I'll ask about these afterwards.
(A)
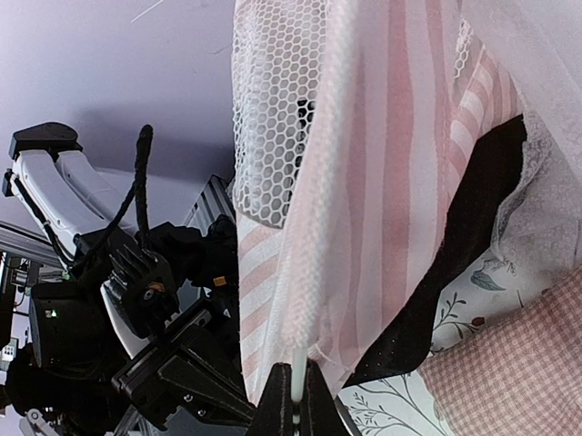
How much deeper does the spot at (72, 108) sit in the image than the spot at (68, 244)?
Approx. 0.138 m

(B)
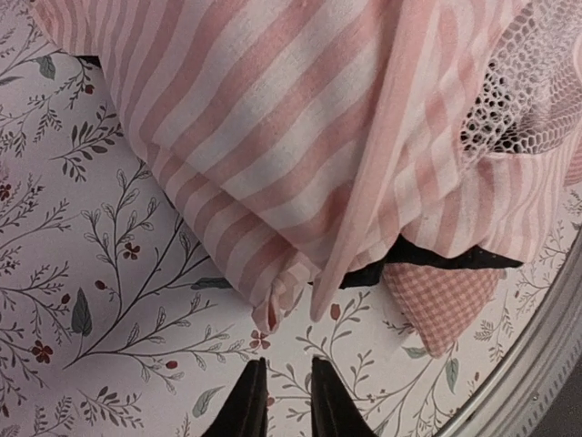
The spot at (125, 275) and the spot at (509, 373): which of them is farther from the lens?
The spot at (509, 373)

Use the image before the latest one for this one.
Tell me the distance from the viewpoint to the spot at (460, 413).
Approx. 0.153 m

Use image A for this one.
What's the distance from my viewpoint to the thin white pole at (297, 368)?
Approx. 0.078 m

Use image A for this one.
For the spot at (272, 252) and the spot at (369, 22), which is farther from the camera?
The spot at (272, 252)

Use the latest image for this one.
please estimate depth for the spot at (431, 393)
Approx. 0.205 m

